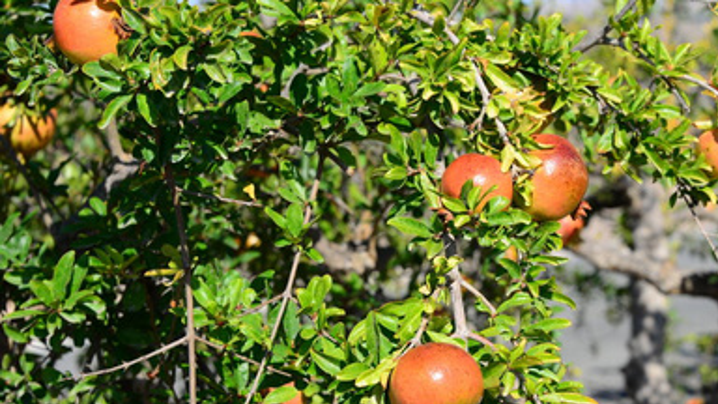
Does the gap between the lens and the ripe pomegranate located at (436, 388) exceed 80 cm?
yep
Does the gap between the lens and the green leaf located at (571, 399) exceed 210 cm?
nope
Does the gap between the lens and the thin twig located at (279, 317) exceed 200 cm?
nope
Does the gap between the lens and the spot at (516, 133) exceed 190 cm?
nope
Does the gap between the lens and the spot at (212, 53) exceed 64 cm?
yep
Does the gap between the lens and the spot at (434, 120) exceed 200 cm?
nope
